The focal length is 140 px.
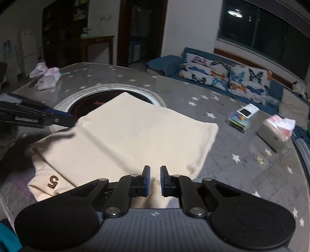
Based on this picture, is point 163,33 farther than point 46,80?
Yes

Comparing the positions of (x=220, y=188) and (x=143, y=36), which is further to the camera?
(x=143, y=36)

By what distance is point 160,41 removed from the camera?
1928mm

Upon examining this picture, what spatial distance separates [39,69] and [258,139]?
2.931 ft

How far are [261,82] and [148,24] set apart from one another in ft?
11.33

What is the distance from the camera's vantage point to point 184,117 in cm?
34.9

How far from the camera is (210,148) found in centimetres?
28.7

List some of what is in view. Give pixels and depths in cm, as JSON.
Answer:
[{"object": "folded cream cloth garment", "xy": [135, 139], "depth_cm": 27.8}, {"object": "grey star-patterned tabletop", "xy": [242, 165], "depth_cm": 25.7}]

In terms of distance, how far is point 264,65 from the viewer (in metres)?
1.73

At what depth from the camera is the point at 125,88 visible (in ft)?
1.55

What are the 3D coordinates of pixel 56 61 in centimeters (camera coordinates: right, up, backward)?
(-245.5, 182.5, -266.6)

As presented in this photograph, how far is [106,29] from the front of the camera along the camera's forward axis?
2.07 metres

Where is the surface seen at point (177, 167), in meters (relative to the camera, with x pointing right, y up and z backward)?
(0.038, -0.055, -0.235)

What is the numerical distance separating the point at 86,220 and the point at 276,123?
0.46 meters

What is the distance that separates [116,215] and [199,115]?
373mm

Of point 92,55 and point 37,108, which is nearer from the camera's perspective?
point 37,108

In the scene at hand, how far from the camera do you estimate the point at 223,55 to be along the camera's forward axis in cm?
177.0

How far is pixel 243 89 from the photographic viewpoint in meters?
1.53
